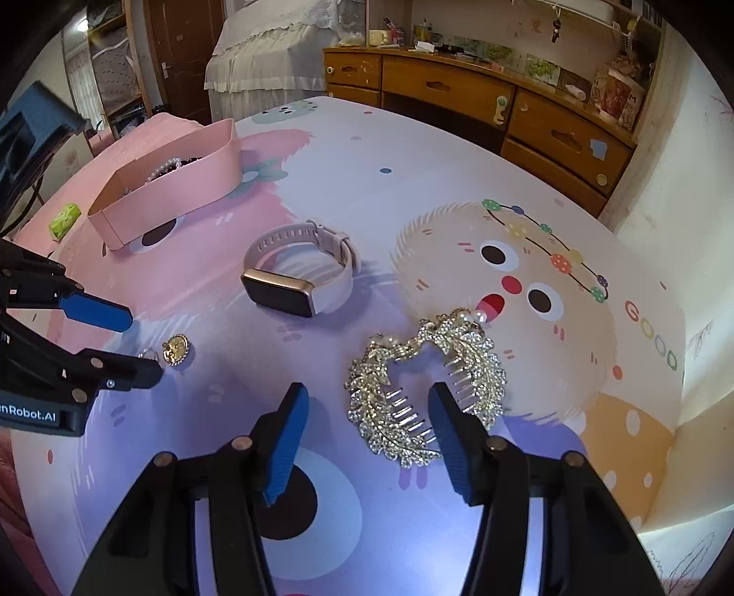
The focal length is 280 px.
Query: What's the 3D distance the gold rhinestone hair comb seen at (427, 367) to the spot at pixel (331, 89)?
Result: approx. 129.2 cm
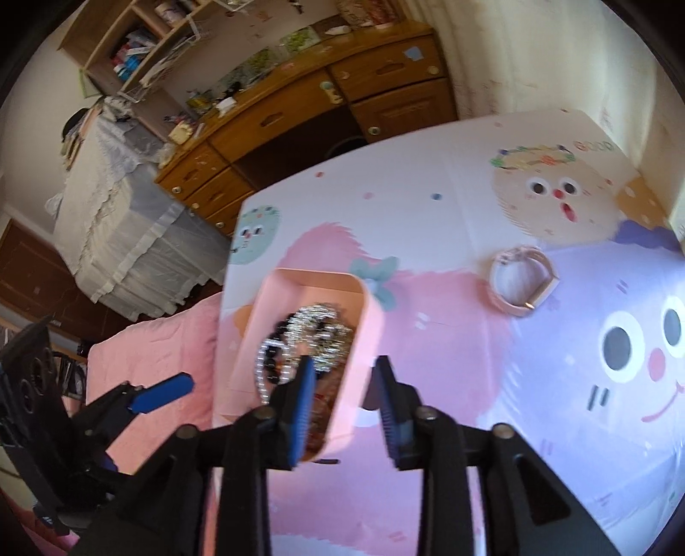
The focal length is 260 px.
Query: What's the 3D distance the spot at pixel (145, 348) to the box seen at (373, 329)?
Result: approx. 87.5 cm
